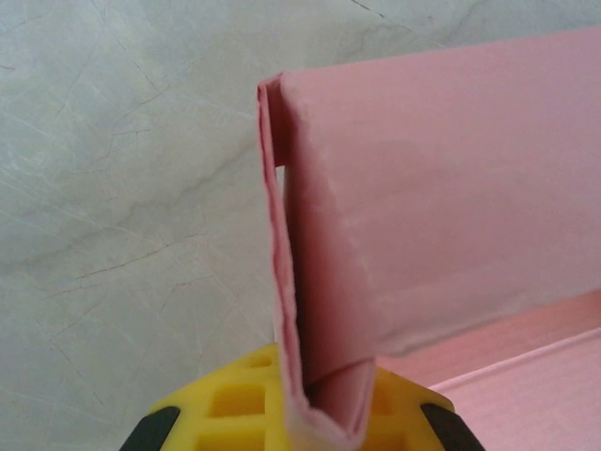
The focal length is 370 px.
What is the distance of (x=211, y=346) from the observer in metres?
0.128

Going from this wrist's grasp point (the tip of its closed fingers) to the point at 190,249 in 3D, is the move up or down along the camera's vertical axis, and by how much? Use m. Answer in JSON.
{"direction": "up", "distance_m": 0.027}

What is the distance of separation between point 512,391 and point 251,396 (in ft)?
0.385

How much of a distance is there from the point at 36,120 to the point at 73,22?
4.3 cm

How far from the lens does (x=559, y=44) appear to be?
184 millimetres

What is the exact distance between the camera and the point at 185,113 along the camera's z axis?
0.466ft

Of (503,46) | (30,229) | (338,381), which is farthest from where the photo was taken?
(503,46)

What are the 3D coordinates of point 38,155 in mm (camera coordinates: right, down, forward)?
(-91, -25, 129)

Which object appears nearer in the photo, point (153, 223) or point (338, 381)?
point (338, 381)

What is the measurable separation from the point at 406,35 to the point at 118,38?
0.407 feet

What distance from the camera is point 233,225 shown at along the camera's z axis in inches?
5.41

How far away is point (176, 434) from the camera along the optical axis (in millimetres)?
55

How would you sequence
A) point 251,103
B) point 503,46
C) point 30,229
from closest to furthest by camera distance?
point 30,229 → point 251,103 → point 503,46

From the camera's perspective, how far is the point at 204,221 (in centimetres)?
13.6

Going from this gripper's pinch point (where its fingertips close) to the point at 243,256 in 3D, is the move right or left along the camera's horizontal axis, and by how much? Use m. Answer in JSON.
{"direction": "left", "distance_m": 0.020}

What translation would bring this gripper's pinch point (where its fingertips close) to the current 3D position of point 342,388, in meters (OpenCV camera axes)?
(0.008, -0.004, -0.023)

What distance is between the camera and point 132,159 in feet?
0.443

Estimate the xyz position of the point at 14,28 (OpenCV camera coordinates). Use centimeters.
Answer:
(-10.4, -7.4, 13.6)

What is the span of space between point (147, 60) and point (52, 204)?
0.214 feet

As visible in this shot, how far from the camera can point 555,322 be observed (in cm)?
14.6

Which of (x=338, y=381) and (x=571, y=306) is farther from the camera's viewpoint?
(x=571, y=306)

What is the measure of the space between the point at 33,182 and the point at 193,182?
0.054 meters

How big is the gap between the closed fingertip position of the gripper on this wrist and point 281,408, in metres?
0.031

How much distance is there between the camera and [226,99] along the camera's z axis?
0.146 m

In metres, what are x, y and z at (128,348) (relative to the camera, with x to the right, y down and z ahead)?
(-0.056, 0.041, 0.123)

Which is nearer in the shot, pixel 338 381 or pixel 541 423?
pixel 338 381

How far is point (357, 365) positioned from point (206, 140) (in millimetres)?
103
